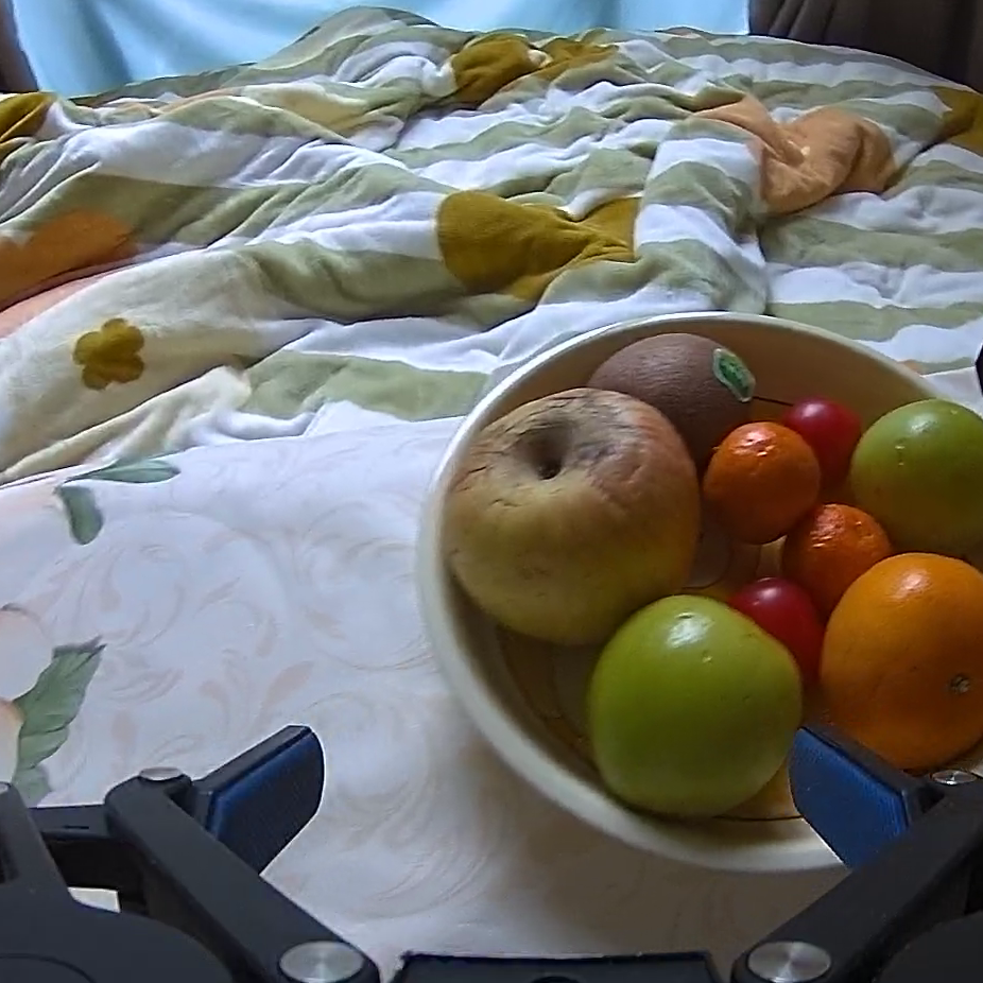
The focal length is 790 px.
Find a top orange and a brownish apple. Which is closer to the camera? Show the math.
Top orange: pixel (764, 471), depth ≈ 22.2 cm
Brownish apple: pixel (575, 500), depth ≈ 19.0 cm
Depths: 19.0 < 22.2
Closer to the camera: brownish apple
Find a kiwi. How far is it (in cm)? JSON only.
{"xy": [693, 380], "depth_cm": 24.2}
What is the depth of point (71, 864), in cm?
8.3
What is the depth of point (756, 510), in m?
0.224
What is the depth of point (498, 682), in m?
0.209
